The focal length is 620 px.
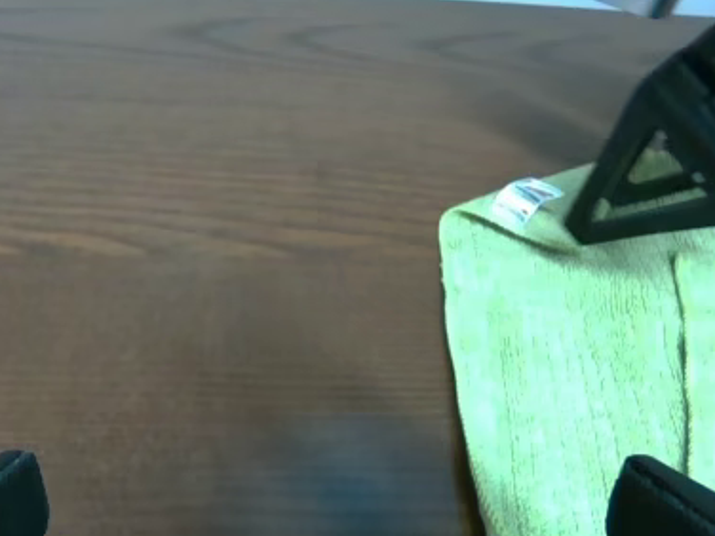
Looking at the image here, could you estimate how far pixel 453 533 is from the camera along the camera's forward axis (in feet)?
0.760

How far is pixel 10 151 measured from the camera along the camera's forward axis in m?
0.353

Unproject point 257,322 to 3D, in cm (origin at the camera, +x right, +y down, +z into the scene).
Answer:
(-4.7, 2.5, 28.9)

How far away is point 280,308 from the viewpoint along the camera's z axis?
297 millimetres

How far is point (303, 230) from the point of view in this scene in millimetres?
339

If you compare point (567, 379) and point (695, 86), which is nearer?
point (695, 86)

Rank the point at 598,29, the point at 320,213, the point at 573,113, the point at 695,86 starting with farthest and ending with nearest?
the point at 598,29 → the point at 573,113 → the point at 320,213 → the point at 695,86

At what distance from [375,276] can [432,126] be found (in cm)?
15.7

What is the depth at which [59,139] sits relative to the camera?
366 mm

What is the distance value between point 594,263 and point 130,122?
0.966ft

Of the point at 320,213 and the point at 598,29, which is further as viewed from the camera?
the point at 598,29

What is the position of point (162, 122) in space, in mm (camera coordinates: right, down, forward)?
(-127, -94, 393)

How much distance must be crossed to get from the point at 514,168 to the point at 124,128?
252mm

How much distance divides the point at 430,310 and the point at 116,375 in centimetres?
15.0

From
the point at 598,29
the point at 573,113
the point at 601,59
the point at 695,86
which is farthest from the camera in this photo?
the point at 598,29

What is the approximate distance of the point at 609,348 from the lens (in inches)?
12.11

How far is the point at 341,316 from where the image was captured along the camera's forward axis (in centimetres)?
29.9

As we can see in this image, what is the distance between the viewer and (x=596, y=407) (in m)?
0.281

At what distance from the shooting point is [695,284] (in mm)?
351

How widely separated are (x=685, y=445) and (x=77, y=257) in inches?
11.65

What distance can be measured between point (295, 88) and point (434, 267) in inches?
7.59

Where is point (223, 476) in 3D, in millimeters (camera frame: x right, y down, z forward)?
(-52, 80, 233)

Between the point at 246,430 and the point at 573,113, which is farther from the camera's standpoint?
the point at 573,113
